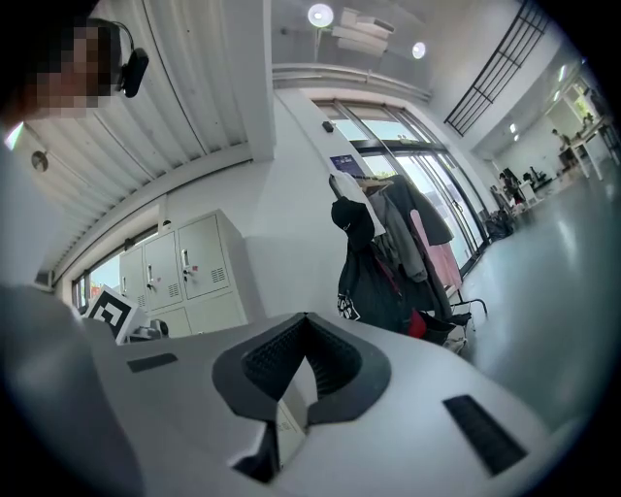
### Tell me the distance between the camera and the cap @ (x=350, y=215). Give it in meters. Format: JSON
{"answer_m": 0.56}

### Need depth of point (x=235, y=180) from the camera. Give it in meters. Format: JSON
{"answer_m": 1.36}

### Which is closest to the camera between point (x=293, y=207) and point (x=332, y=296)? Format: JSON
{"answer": "point (x=332, y=296)"}

